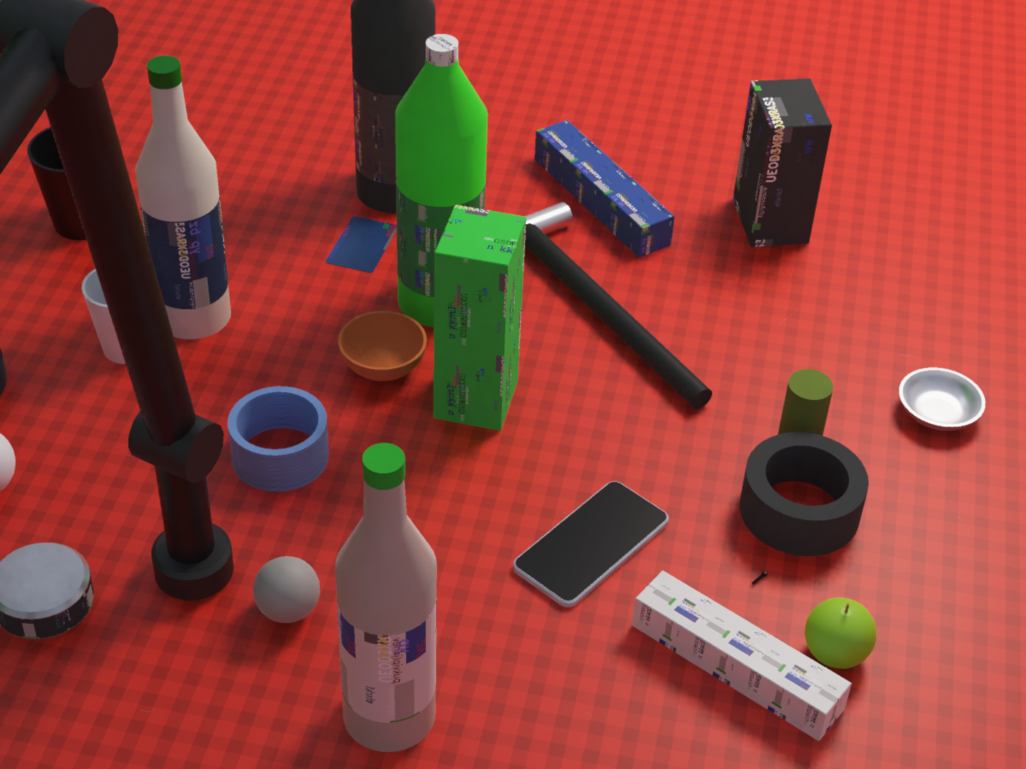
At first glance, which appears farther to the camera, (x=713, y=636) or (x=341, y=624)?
(x=713, y=636)

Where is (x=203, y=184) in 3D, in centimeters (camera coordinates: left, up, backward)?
(29.3, 18.8, -163.3)

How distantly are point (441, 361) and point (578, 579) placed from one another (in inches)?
9.88

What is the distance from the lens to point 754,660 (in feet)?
4.695

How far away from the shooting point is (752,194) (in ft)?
6.125

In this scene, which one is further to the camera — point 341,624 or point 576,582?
point 576,582

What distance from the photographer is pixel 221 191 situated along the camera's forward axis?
192.9 cm

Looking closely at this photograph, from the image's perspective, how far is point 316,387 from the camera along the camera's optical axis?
67.10 inches

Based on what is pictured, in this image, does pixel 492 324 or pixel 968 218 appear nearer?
pixel 492 324

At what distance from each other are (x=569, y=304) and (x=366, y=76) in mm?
318

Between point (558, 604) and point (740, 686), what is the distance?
17.5 cm

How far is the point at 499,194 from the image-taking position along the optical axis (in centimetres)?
194.4

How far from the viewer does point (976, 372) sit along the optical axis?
1.756 metres

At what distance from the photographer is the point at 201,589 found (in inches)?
58.73

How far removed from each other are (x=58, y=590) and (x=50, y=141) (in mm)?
585

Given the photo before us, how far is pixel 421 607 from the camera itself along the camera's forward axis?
129.1 cm

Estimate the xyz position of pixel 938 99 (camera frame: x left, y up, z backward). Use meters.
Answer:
(-0.520, 0.349, -2.115)
